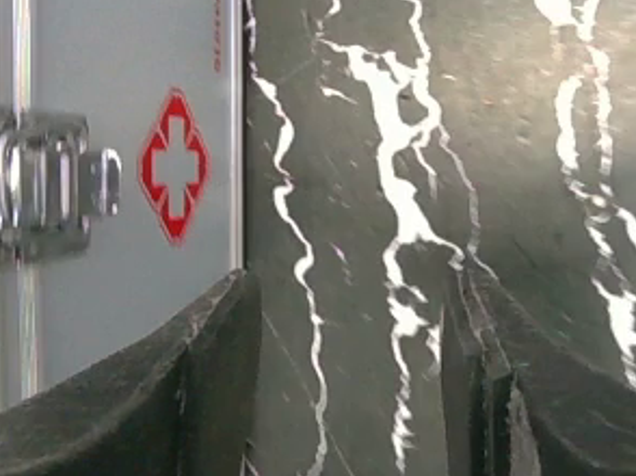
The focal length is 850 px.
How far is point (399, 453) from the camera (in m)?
0.266
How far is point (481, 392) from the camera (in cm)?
9.4
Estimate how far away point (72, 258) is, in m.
0.175
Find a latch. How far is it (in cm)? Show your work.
Position in the image: (31, 182)
Edge pixels: (34, 111), (34, 260)
Apparent size = 260 - 111 = 149 px
Physical size ≈ 2.8 cm
Distance = focal length × physical size / apparent size = 850 × 2.8 / 149 = 16.0 cm
